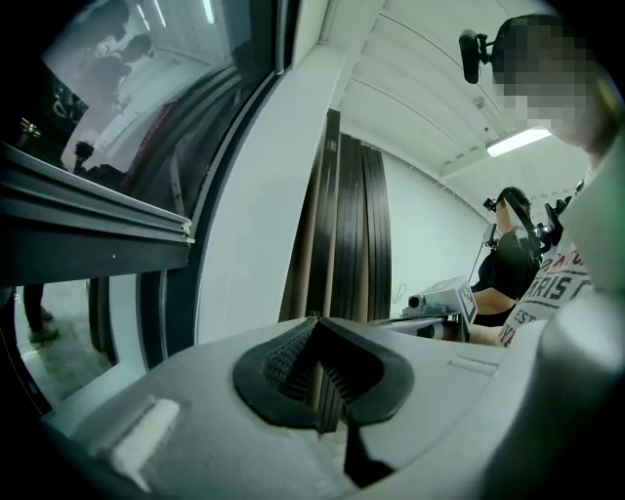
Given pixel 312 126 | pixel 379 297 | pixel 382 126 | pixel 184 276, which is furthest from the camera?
pixel 382 126

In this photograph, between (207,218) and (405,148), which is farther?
(405,148)

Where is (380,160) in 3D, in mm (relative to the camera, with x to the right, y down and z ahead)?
(365, -481, 697)

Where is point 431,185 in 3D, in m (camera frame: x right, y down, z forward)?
(1.905, -1.026, 1.909)

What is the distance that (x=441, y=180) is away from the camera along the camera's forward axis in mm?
1793

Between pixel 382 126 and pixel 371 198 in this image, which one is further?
pixel 382 126

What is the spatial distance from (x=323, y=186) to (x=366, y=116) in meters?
1.77

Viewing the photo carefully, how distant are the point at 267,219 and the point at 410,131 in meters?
2.20

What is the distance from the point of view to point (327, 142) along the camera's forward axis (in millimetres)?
516

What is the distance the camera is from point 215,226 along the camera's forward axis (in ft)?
1.26

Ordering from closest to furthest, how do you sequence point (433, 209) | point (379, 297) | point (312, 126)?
point (312, 126), point (379, 297), point (433, 209)

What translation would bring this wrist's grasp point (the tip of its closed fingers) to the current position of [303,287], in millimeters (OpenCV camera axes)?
(-45, 86, 398)

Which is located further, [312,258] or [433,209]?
[433,209]

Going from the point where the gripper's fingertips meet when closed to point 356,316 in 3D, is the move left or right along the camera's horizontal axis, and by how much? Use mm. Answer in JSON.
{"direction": "right", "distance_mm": 190}

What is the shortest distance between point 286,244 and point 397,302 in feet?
5.90

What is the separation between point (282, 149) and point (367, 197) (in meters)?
0.43

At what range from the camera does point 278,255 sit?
1.375 feet

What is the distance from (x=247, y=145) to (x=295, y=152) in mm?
164

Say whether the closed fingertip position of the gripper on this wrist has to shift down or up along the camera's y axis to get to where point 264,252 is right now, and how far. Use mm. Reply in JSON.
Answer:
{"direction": "up", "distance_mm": 41}

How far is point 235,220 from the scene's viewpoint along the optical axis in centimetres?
39.7

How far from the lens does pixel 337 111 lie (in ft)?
1.76

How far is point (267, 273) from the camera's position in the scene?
16.15 inches

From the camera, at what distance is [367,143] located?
1.64m

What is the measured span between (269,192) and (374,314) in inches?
26.44

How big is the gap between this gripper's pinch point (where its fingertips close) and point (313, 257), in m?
0.39

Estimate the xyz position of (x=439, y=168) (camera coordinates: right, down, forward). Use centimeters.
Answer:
(202.0, -127.9, 175.3)

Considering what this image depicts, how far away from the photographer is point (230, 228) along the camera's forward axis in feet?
1.29
